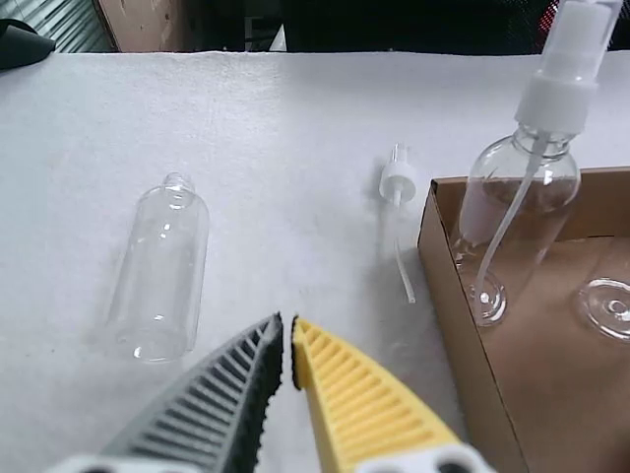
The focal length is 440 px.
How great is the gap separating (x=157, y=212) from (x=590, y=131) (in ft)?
1.06

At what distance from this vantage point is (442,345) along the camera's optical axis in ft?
0.73

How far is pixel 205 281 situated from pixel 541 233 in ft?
0.56

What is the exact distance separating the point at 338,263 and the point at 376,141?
123 mm

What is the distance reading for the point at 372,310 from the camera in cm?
23.7

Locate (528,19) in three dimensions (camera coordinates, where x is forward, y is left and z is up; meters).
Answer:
(0.510, -0.243, 0.250)

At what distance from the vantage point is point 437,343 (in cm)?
22.3

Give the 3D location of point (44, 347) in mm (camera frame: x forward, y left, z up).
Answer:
(226, 138, -56)

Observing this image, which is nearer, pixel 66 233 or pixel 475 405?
pixel 475 405

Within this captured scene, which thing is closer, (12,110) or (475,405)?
(475,405)

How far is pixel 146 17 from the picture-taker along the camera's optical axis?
3.568 feet

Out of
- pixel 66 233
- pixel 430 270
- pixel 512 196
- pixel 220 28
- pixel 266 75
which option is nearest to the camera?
pixel 512 196

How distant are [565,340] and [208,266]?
0.638ft

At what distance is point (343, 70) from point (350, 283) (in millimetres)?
244

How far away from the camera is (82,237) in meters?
0.28

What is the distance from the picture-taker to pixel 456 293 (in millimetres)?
198

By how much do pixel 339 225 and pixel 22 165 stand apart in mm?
239

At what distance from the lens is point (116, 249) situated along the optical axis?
0.27m

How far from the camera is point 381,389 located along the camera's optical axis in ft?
0.33

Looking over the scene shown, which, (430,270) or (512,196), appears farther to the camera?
(430,270)

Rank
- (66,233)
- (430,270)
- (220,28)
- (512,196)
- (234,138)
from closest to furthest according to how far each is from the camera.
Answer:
(512,196) → (430,270) → (66,233) → (234,138) → (220,28)

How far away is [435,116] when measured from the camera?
0.36 m

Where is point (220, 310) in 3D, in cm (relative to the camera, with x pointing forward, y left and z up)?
(23.8, 5.2, -3.9)
